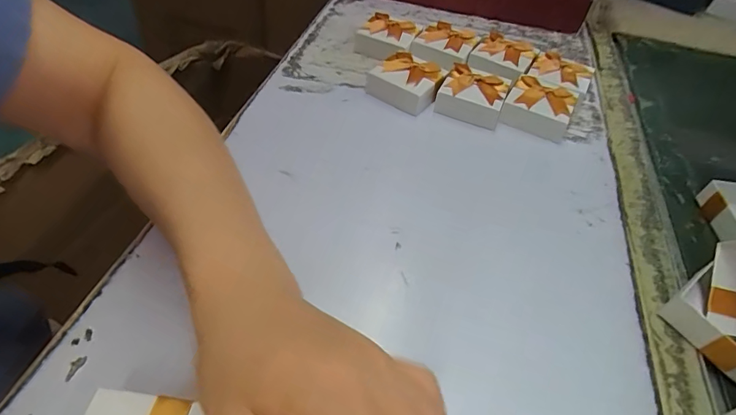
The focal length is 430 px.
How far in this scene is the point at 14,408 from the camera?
0.824ft

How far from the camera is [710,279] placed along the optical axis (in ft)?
1.101

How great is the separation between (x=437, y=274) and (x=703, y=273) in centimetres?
23.0

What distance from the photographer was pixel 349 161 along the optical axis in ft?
1.665

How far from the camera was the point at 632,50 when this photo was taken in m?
0.640

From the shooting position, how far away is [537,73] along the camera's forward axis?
0.510 m

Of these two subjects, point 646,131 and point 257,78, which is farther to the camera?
point 257,78

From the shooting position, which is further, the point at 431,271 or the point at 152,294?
the point at 431,271

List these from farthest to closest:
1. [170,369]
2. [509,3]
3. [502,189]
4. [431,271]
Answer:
[509,3] > [431,271] > [502,189] > [170,369]

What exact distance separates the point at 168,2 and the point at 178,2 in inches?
1.80

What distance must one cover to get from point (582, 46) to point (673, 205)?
0.302m

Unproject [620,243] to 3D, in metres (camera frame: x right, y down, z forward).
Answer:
(0.220, 0.031, 0.374)

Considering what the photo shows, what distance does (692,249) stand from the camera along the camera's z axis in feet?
1.283

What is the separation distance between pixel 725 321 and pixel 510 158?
214mm

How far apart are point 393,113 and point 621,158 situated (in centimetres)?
24.8

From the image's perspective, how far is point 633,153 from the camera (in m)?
0.466

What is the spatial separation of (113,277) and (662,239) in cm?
45.6

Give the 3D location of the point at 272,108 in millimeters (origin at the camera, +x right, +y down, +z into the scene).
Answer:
(-115, -120, 519)

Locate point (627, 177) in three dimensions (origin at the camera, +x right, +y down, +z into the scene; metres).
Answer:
(0.264, -0.031, 0.436)

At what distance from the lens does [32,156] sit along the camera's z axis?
70.0 cm

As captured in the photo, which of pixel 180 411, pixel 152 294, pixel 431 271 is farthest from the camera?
pixel 431 271

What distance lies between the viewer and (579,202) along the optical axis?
40.3cm
